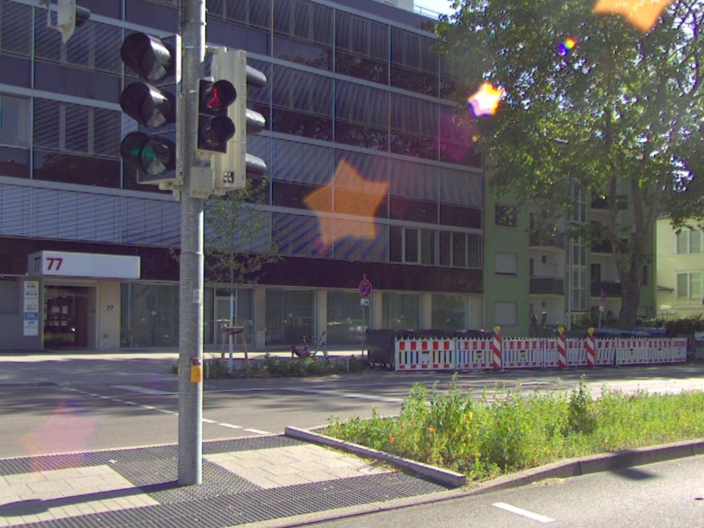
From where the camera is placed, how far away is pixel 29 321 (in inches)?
983

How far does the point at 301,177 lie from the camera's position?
108ft

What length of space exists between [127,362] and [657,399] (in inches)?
589

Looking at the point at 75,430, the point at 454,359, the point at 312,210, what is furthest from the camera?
the point at 312,210

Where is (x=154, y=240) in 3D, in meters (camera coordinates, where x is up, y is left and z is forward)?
(0.94, 8.07, 28.02)

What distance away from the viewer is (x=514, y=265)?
144 feet

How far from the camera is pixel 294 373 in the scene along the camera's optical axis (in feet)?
63.0

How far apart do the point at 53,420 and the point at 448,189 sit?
3283cm

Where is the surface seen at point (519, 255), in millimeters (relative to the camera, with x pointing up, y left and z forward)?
(396, -9834, 44361)

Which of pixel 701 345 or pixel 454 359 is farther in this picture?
pixel 701 345

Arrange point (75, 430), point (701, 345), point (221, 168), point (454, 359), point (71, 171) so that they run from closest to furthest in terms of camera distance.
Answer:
point (221, 168) → point (75, 430) → point (454, 359) → point (71, 171) → point (701, 345)

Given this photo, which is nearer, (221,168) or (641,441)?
(221,168)

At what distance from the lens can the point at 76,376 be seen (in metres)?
16.2

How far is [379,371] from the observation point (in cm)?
2098

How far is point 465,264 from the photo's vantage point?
40.5 meters

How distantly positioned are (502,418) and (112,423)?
470 centimetres

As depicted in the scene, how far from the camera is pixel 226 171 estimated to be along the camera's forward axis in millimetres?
5774

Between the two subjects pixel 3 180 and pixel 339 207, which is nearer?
pixel 3 180

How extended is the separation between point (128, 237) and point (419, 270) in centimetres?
1662

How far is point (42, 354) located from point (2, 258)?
4857mm

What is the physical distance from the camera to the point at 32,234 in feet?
81.6

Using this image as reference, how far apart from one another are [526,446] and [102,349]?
68.5ft

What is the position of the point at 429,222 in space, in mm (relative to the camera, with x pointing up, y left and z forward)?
(2096, -3971, 38404)
